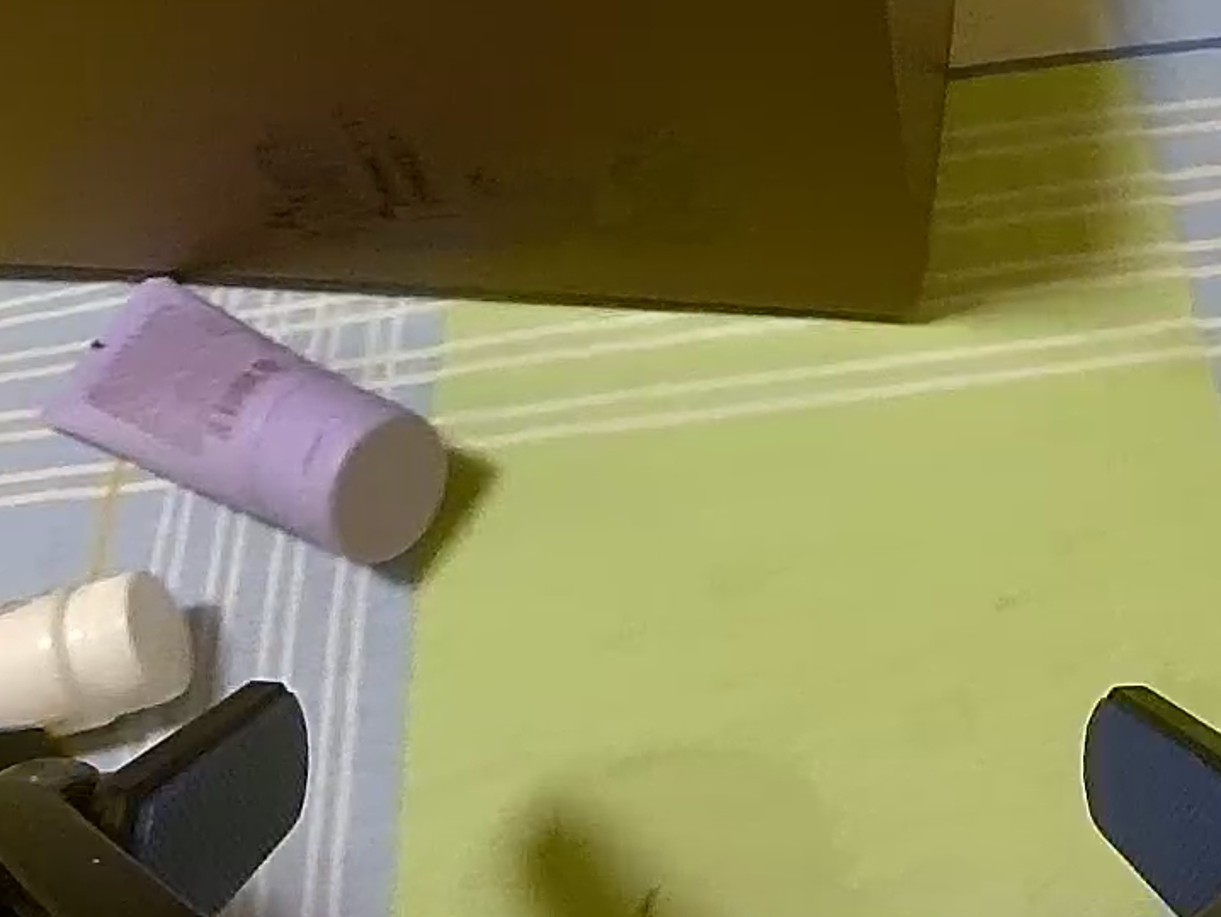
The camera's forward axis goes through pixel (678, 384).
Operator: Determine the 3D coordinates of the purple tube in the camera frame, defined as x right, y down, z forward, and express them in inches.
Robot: (-3.8, 0.0, 9.1)
